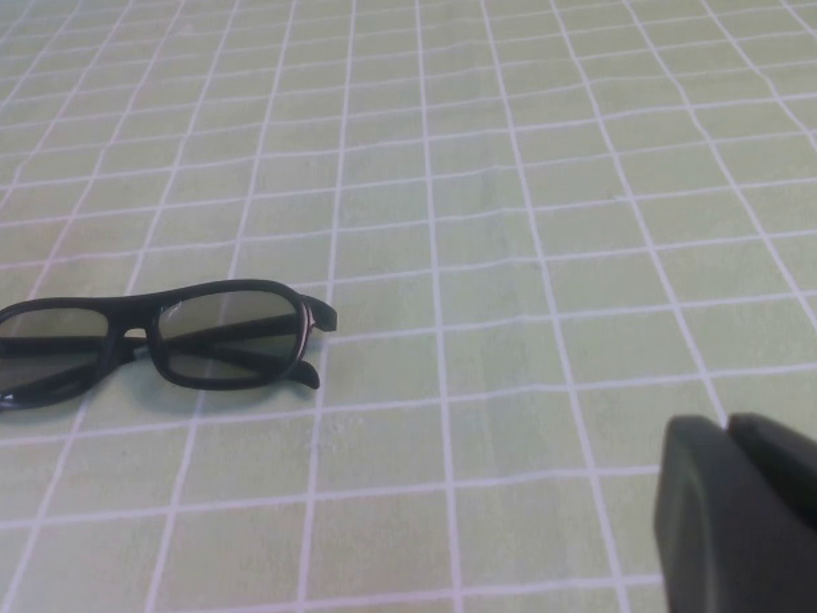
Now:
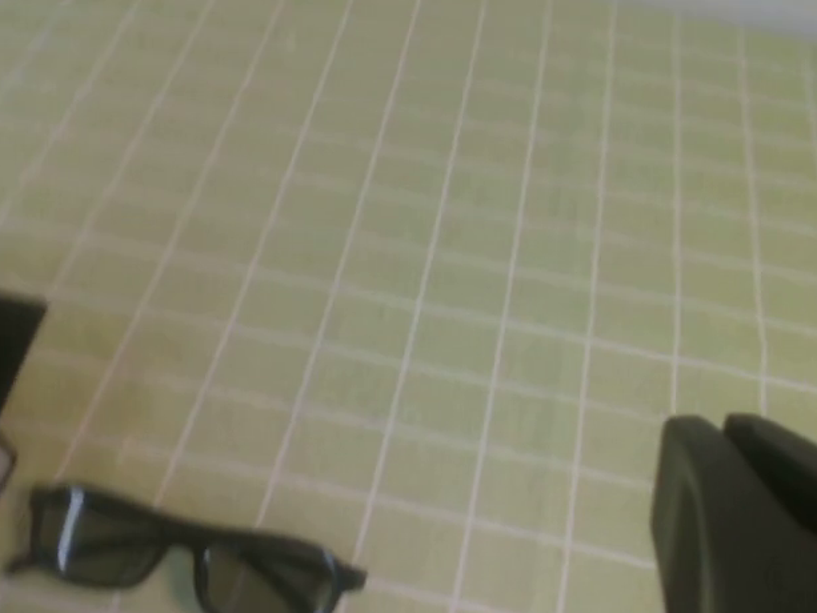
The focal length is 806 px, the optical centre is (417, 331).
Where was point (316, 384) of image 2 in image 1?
[254, 217]
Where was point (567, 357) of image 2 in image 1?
[493, 139]
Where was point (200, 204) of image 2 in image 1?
[121, 149]
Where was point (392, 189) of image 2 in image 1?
[297, 96]
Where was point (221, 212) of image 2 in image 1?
[141, 148]
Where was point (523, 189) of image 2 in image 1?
[417, 66]
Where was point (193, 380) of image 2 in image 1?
[132, 245]
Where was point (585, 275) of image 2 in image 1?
[493, 92]
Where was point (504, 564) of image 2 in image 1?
[476, 273]
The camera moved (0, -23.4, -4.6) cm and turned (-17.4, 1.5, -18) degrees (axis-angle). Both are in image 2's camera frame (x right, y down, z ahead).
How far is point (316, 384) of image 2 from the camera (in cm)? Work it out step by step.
In image 1: (254, 217)
Lens distortion: small
With the camera's turn undone = (254, 217) rotated by (17.4, -1.5, 18) degrees = (303, -106)
Disparity in y = -106 - 384 = -490 px
Pixels from centre = -106 - 331 = -437 px
Depth = (focal length · move down - pixels from centre · move ahead) / disparity = (806 · (-23.4) - (-437) · (-4.6)) / (-490) = (-18860.4 - 2010.2) / (-490) = -20870.6 / (-490) = 42.6 cm
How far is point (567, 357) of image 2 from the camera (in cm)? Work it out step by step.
In image 1: (493, 139)
Lens distortion: small
With the camera's turn undone = (493, 139) rotated by (17.4, -1.5, 18) degrees = (584, -108)
Disparity in y = -108 - 357 = -465 px
Pixels from centre = -108 - 331 = -439 px
Depth = (focal length · move down - pixels from centre · move ahead) / disparity = (806 · (-23.4) - (-439) · (-4.6)) / (-465) = (-18860.4 - 2019.4) / (-465) = -20879.8 / (-465) = 44.9 cm
